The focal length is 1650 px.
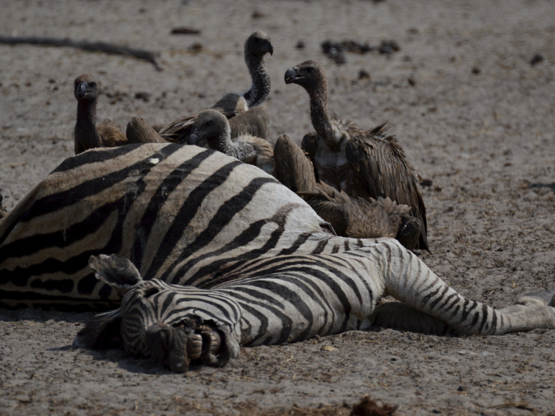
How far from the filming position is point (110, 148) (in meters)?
9.82

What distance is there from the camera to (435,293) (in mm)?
8714

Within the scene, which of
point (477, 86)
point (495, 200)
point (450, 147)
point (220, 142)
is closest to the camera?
point (220, 142)

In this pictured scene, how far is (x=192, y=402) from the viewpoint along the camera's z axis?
254 inches

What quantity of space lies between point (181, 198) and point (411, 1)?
28418mm

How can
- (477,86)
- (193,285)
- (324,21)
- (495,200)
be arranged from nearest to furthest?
(193,285), (495,200), (477,86), (324,21)

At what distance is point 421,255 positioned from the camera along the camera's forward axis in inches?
501

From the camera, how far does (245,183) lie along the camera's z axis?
31.3ft

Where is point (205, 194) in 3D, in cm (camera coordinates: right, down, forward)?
(-40, -8, 926)

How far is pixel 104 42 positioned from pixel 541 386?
1861 centimetres

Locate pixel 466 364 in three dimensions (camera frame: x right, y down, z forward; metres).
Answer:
(0.90, 0.74, 7.86)

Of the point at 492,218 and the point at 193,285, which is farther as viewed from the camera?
the point at 492,218

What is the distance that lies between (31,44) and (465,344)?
18172mm

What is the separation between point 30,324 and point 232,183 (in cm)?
146

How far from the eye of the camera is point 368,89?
2337 centimetres

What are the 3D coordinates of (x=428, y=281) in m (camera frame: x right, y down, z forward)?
(0.80, 0.39, 8.75)

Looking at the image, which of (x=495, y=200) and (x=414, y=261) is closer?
(x=414, y=261)

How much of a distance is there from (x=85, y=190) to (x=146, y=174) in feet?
1.17

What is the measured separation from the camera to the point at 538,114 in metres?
22.6

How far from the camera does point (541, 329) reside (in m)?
9.17

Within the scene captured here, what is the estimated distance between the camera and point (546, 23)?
3363 cm

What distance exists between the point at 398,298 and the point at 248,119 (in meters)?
5.99

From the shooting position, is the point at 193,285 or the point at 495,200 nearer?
the point at 193,285
